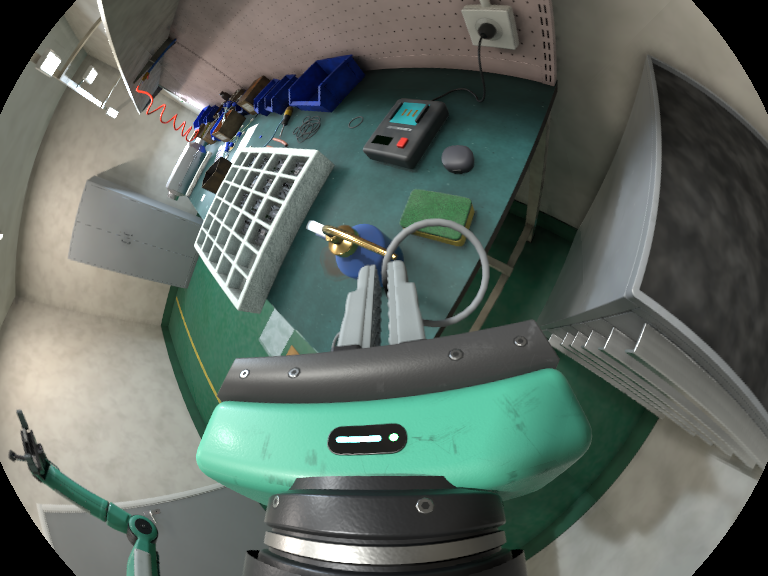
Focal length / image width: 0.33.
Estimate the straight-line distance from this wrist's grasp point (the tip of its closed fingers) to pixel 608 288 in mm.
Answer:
259

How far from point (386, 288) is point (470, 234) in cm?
6.5

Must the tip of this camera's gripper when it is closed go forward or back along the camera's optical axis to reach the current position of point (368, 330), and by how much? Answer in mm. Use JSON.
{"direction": "back", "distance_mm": 58}

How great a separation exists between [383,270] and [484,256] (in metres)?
0.067

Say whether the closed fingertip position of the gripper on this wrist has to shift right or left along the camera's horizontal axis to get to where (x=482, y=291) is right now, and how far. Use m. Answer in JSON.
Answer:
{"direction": "right", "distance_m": 0.066}

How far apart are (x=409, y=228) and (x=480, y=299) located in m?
0.067

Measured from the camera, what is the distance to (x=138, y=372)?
75.10 inches

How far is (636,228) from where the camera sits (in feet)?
0.559

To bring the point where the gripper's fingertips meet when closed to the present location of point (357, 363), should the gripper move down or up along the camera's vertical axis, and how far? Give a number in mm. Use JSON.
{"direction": "down", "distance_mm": 30}

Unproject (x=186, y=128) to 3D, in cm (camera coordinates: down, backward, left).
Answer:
(-198.6, -203.3, 246.0)

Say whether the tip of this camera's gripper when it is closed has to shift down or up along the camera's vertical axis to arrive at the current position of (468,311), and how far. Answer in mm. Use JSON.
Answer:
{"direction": "down", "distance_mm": 23}

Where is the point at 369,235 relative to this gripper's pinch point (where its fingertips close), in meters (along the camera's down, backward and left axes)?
(-0.059, -0.153, 0.019)

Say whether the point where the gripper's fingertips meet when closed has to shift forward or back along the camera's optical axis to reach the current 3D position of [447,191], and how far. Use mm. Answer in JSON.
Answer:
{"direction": "forward", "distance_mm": 206}

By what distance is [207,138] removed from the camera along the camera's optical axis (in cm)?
101.2

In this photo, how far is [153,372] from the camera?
2105 millimetres

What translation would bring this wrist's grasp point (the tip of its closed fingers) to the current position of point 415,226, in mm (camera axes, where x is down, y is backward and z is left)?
(-32, 8, -20)

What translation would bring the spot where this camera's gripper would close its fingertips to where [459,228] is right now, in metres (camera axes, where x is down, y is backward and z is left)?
(-0.031, 0.009, -0.048)

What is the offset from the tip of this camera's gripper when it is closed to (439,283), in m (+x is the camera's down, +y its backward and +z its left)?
(0.001, -0.187, -0.078)

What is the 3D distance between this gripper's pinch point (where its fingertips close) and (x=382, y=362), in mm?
96

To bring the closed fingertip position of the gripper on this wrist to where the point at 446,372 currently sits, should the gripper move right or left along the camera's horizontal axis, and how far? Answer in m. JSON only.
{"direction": "right", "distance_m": 0.017}
